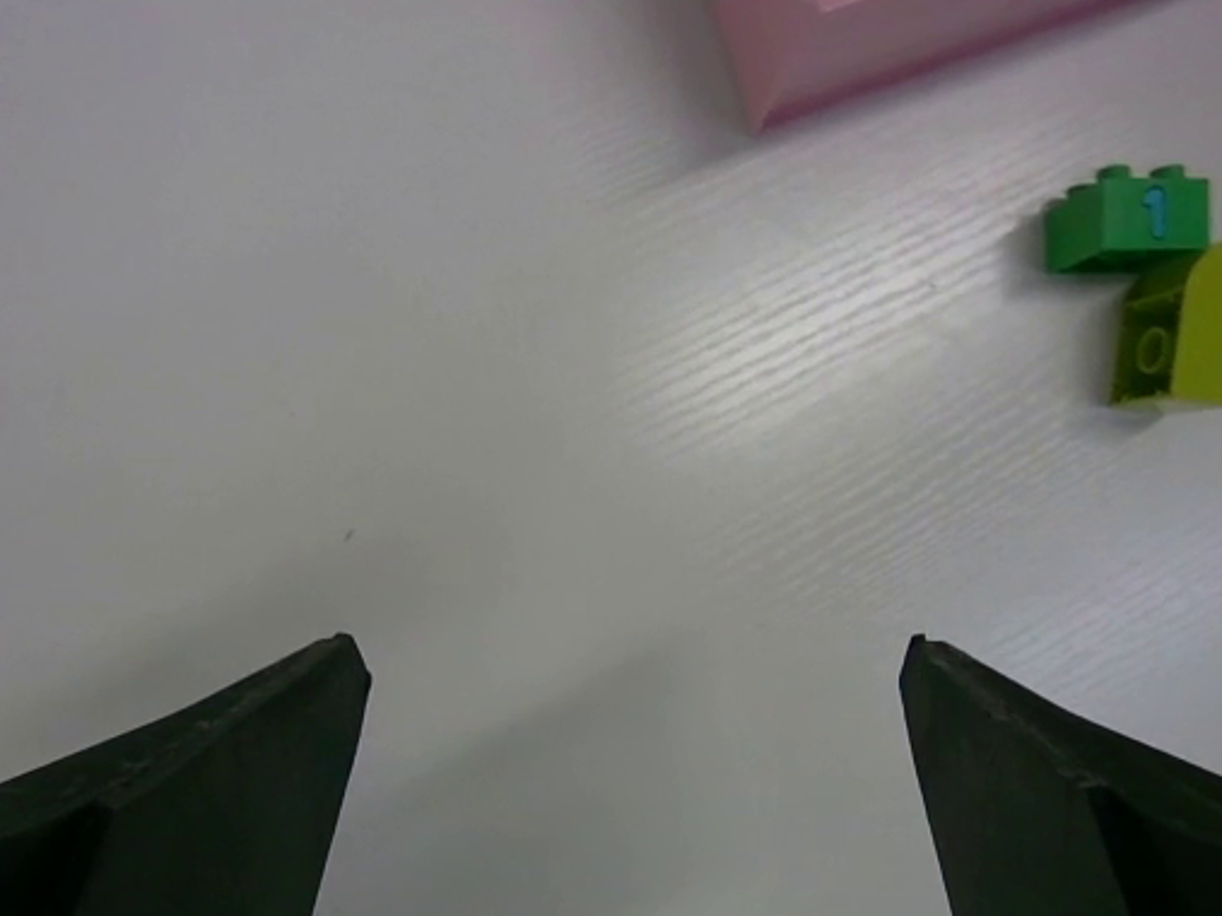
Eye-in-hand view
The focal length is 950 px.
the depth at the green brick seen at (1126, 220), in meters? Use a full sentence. Seen from the camera, the green brick seen at (1126, 220) lies at a depth of 0.252 meters.
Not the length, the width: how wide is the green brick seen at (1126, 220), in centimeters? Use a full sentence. The physical width of the green brick seen at (1126, 220) comes out to 3.0 centimeters.
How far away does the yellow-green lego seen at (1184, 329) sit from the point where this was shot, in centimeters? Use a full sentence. The camera is separated from the yellow-green lego seen at (1184, 329) by 25.5 centimeters.
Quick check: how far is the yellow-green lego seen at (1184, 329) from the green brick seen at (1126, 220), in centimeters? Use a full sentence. distance from the yellow-green lego seen at (1184, 329) to the green brick seen at (1126, 220) is roughly 3.3 centimeters
